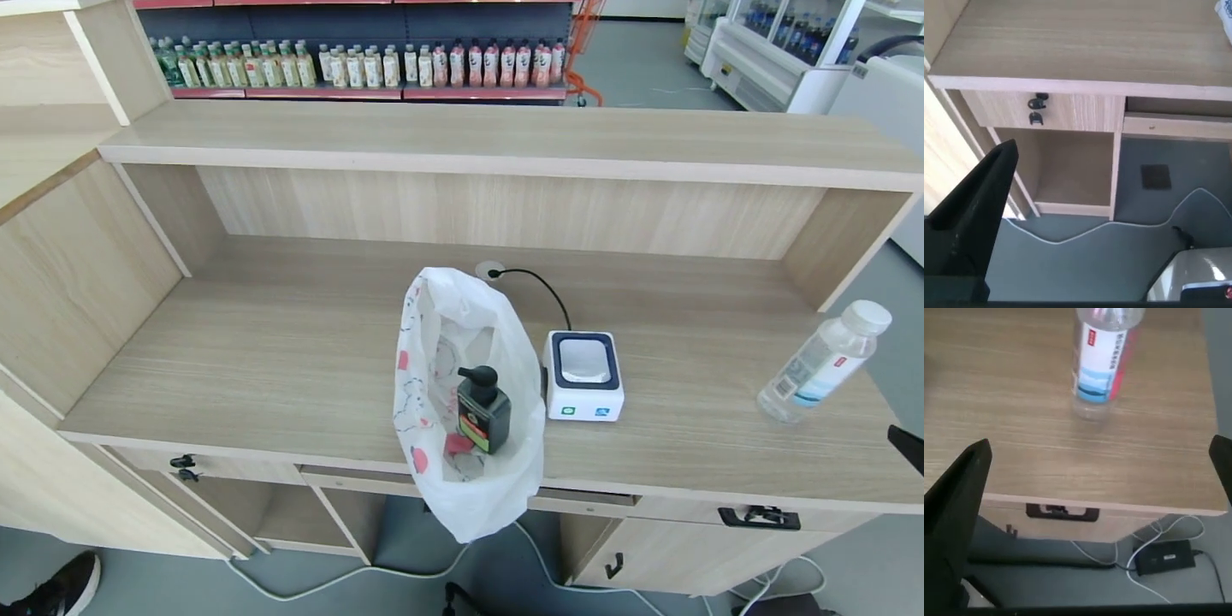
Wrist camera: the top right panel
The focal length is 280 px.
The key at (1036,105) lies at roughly four hundred fifty-eight millimetres from the camera.
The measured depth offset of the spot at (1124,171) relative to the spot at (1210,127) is five hundred eighty-seven millimetres.
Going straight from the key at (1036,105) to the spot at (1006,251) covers six hundred fifty-five millimetres.
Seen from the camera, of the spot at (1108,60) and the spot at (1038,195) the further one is the spot at (1038,195).
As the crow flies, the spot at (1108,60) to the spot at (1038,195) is five hundred eighty-three millimetres.
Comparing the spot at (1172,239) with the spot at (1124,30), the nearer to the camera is the spot at (1124,30).
